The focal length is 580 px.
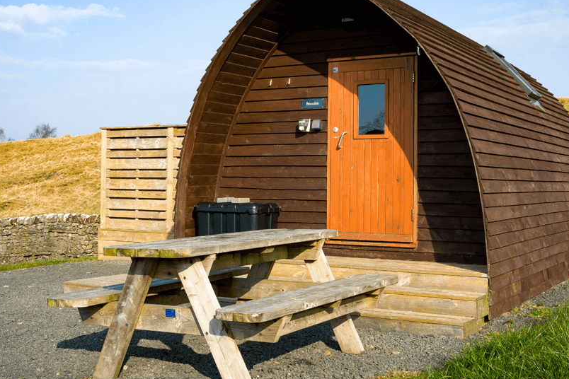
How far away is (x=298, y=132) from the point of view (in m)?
7.20

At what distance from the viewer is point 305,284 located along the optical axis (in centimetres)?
577

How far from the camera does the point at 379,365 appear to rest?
4.10 meters

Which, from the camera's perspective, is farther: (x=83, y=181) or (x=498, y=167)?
(x=83, y=181)

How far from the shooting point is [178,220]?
710cm

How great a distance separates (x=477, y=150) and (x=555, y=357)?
2.34 meters

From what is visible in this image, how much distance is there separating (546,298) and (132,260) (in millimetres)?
4626

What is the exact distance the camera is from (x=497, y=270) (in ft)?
17.6

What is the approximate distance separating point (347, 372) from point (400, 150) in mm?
3175

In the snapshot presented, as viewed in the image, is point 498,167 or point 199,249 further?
point 498,167

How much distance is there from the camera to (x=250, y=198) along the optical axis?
24.7 ft

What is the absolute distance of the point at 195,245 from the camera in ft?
11.8

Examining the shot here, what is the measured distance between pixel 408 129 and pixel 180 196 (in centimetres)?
282

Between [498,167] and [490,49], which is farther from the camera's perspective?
[490,49]

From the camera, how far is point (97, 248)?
41.5 feet

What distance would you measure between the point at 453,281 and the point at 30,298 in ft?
16.1

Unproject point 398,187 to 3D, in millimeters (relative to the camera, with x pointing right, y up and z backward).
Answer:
(1284, 29, -6526)

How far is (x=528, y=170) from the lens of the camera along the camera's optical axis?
21.4 feet

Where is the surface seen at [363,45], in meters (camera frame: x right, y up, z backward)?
(0.93, 1.69, -6.77)

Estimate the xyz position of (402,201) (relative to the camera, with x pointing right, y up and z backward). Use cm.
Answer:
(132, -14, -650)

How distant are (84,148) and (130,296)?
28160mm

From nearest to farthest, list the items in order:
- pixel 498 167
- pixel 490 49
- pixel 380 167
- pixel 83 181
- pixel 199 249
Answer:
pixel 199 249
pixel 498 167
pixel 380 167
pixel 490 49
pixel 83 181

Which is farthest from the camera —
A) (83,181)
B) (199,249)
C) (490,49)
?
(83,181)
